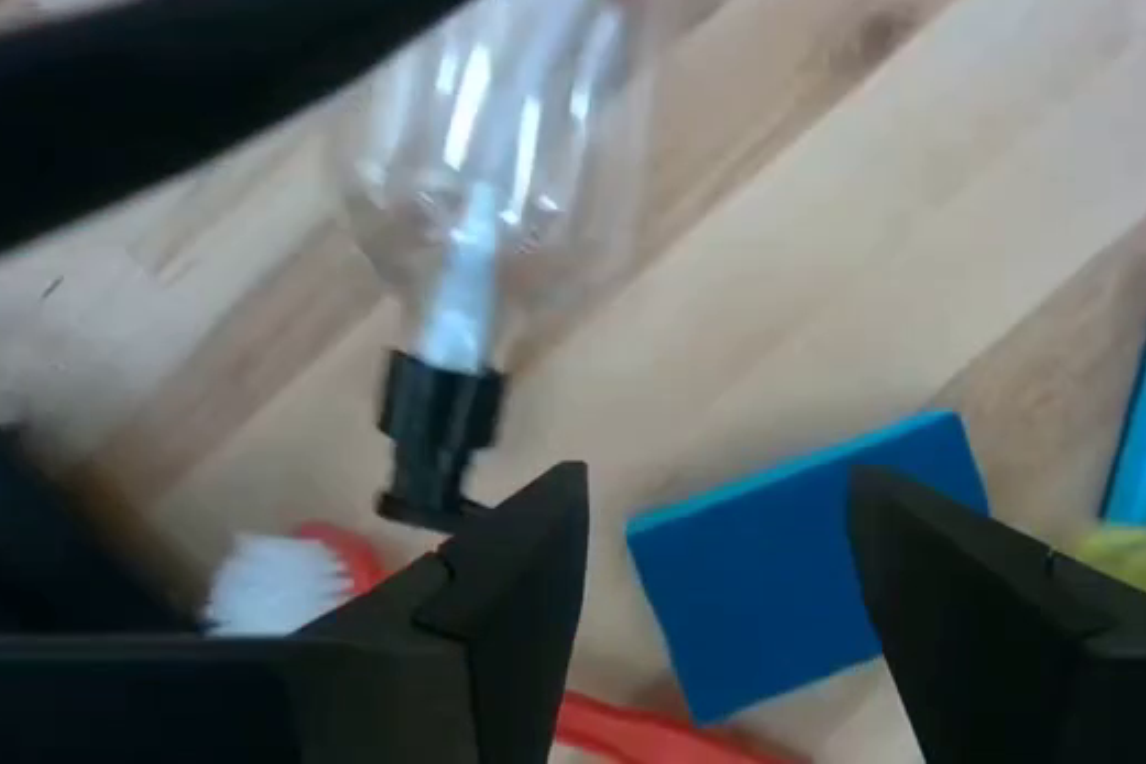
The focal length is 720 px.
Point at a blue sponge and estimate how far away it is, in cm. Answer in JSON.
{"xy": [744, 562], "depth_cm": 21.2}
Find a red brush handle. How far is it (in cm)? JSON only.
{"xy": [645, 729], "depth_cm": 21.9}
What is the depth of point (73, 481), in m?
0.215
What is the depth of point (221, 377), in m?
0.215
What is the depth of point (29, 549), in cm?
20.0
